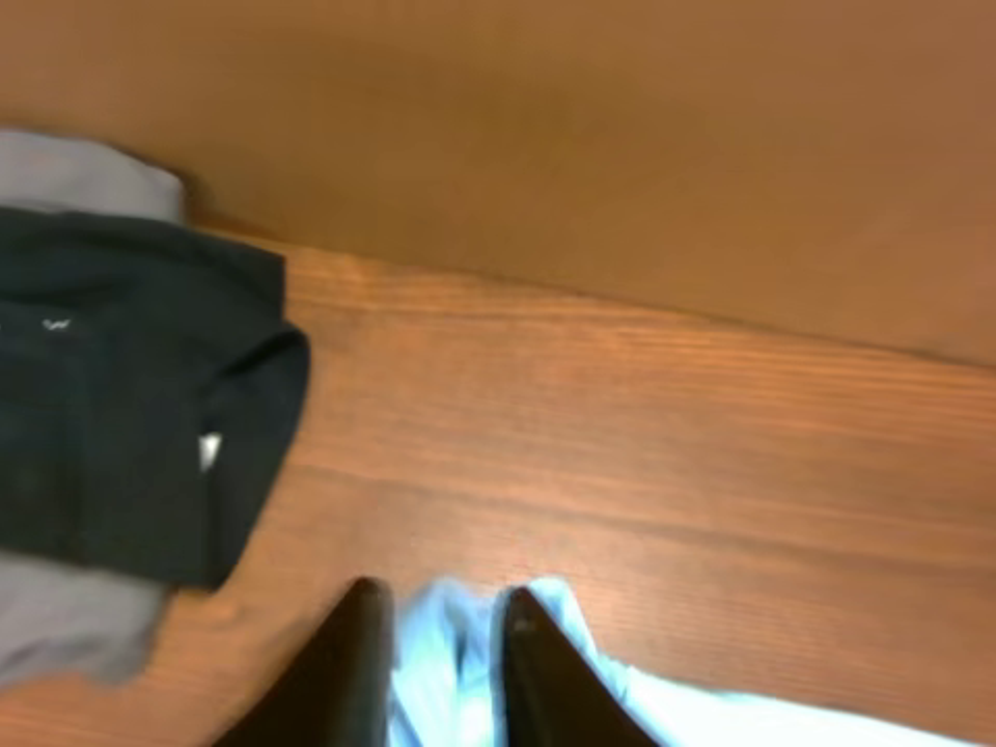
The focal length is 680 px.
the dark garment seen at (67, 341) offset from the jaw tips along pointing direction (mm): 251
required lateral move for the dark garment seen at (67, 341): left
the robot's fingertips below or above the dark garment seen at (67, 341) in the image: below
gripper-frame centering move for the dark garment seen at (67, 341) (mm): 198 to the left, then 66 down
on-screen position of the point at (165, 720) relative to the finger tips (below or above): below
